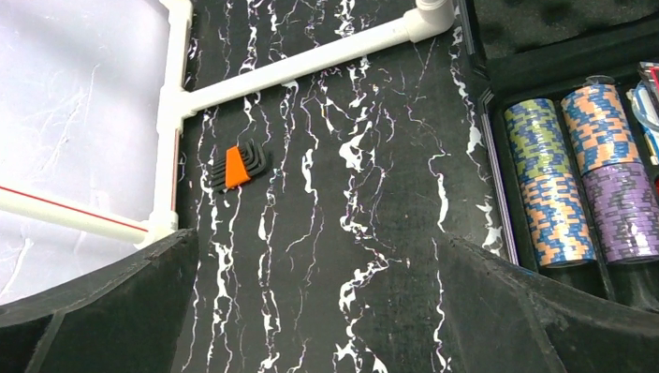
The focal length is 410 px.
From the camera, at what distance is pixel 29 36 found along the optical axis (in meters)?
0.430

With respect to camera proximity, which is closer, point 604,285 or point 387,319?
point 604,285

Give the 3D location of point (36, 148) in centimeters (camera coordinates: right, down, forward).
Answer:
(-31.0, -4.0, 41.8)

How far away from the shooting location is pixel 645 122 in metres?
0.308

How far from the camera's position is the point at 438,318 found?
0.351 meters

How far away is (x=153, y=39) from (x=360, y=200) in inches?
16.42

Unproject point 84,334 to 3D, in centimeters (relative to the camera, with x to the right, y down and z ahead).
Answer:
(-4.9, 2.9, 7.8)

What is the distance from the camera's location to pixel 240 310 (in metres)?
0.432

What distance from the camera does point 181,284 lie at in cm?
13.3

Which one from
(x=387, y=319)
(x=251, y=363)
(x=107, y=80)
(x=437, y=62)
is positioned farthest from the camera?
(x=107, y=80)

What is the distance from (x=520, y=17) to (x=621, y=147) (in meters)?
0.128

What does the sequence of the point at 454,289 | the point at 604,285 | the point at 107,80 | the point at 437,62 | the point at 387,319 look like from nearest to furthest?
the point at 454,289 → the point at 604,285 → the point at 387,319 → the point at 437,62 → the point at 107,80

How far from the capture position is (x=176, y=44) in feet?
1.960

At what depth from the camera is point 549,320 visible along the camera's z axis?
0.255ft

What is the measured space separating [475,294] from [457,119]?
12.51 inches

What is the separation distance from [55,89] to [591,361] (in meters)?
0.536

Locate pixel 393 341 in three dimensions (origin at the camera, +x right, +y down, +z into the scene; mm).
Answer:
(57, 138, 360)

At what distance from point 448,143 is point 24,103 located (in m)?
0.438

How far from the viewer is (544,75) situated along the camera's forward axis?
1.085 ft

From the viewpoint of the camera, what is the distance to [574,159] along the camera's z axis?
323 mm

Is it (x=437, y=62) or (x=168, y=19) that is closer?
(x=437, y=62)

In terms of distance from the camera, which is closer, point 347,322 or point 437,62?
point 347,322

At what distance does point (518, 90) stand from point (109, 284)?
34.2 centimetres
